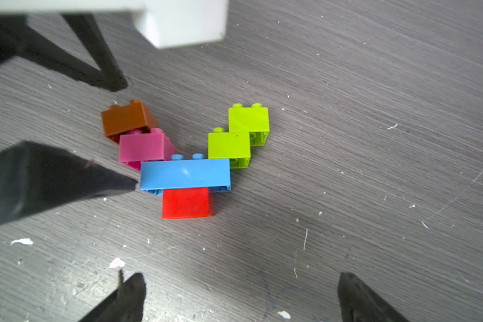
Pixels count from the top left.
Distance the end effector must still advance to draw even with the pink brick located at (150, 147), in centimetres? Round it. Around 7 cm.
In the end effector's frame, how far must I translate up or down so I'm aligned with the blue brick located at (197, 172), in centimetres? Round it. Up 2 cm.
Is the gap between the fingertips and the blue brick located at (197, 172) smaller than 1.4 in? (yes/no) No.
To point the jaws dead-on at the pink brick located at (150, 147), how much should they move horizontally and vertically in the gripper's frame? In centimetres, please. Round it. Left 7 cm; up 4 cm.
